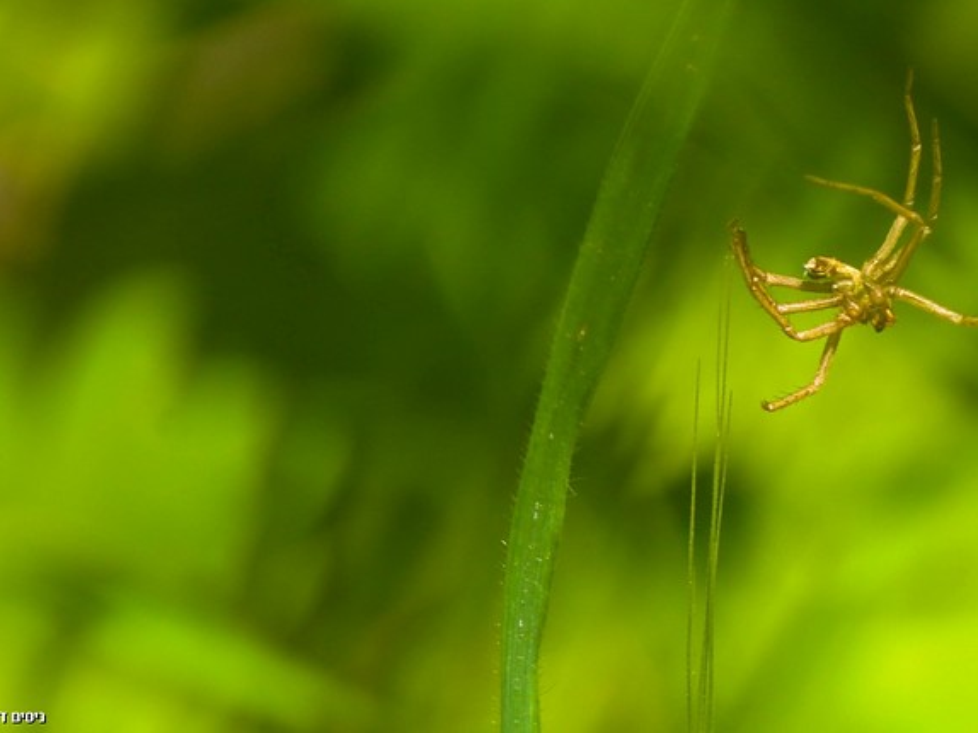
The spider at (862, 280) appears at a camera distance of nine centimetres.
From the lens, point (74, 150) is about nine centimetres away.
In this image, the depth of point (48, 587) is roughly nine centimetres.
